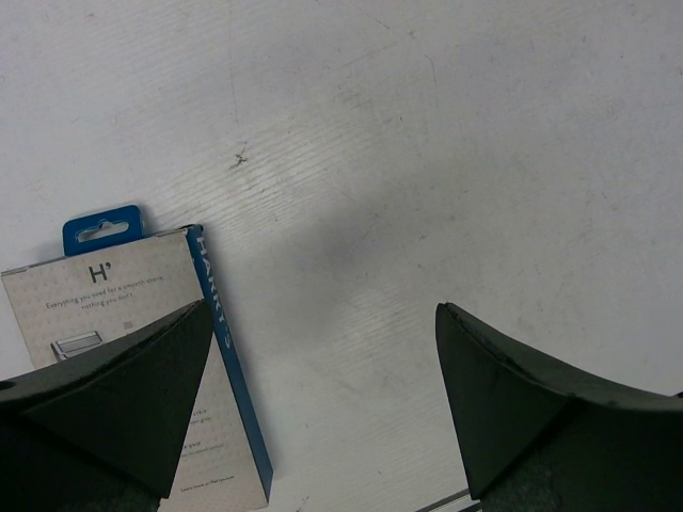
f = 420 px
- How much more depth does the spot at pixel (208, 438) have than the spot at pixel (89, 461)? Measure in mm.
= 185
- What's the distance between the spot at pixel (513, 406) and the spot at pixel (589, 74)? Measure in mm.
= 280
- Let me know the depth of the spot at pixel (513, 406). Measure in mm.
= 84
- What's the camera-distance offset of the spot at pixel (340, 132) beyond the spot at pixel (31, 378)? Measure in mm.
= 194
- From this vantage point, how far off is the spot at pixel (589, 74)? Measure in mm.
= 277
